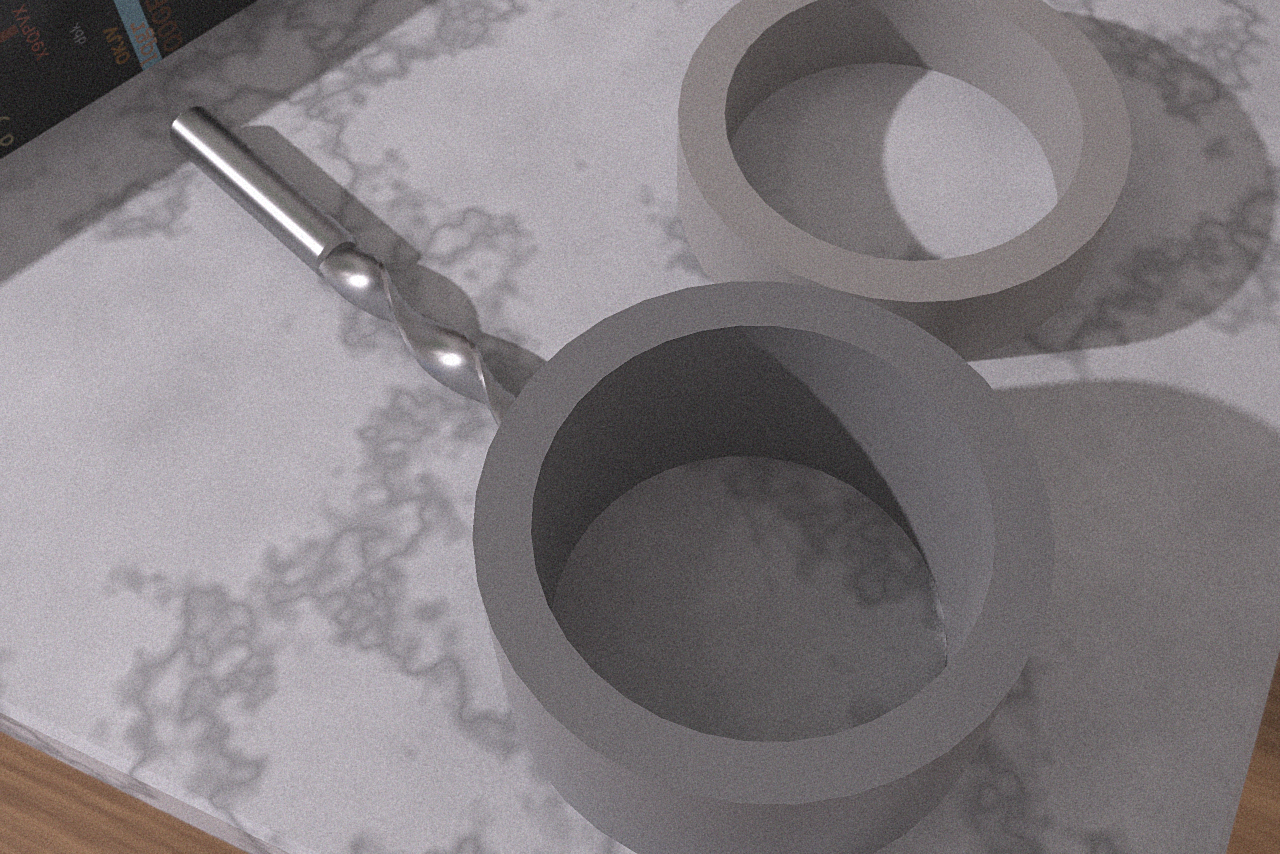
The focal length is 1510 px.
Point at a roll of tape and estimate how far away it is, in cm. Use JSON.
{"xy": [948, 42], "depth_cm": 35.1}
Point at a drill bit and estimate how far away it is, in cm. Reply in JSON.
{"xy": [333, 254], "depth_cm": 32.4}
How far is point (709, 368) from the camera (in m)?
0.278
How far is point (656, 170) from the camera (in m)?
0.346
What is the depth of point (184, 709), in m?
0.283
